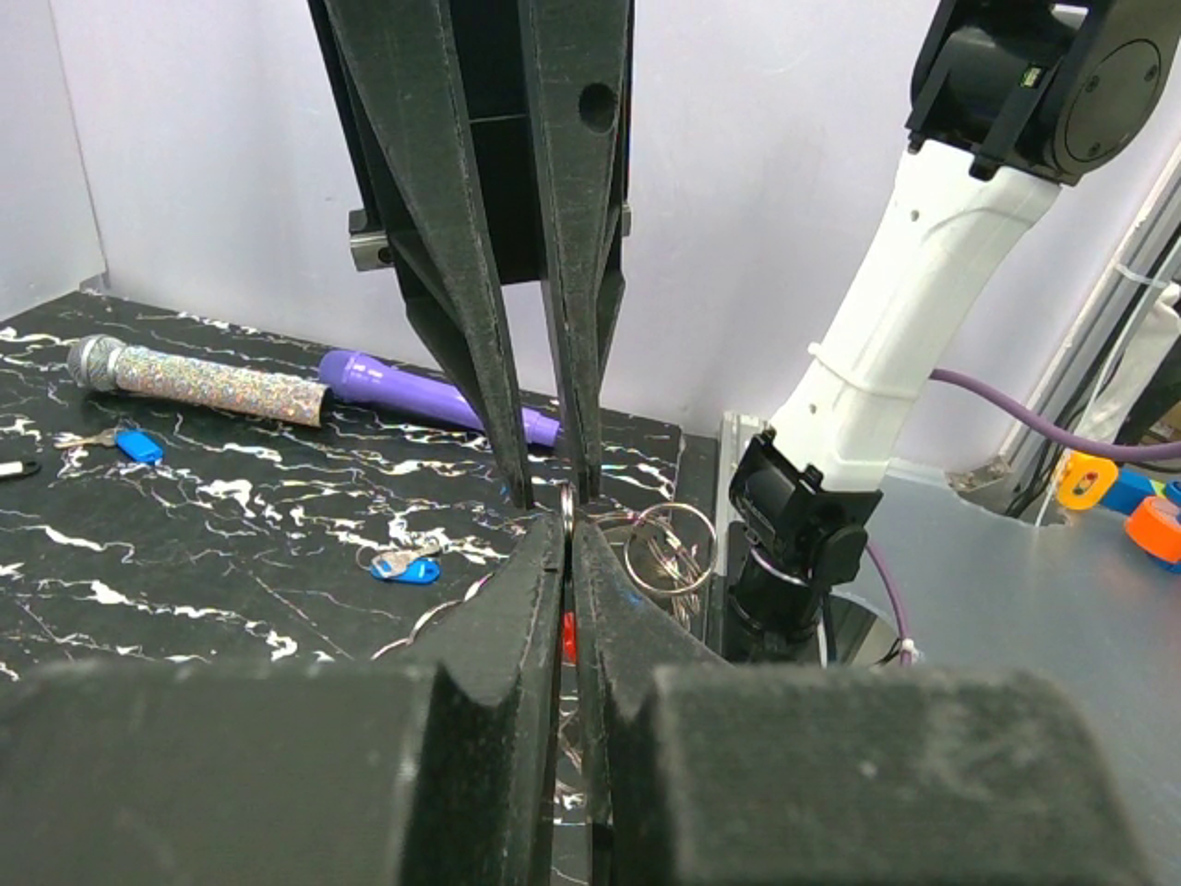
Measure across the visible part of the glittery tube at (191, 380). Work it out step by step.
Actual span ≈ 18.5 cm
Endpoints: (114, 366), (321, 404)
Span in pixels = √((321 - 114)² + (404 - 366)²) = 210 px
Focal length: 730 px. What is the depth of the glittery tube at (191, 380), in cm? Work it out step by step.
Distance from the camera = focal length · actual span / span in pixels = 730 · 18.5 / 210 = 64.3 cm
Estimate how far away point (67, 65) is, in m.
0.727
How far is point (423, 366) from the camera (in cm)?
80.8
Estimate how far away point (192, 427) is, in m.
0.632
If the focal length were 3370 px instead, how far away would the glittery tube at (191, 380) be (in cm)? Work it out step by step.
Distance from the camera = focal length · actual span / span in pixels = 3370 · 18.5 / 210 = 296.9 cm
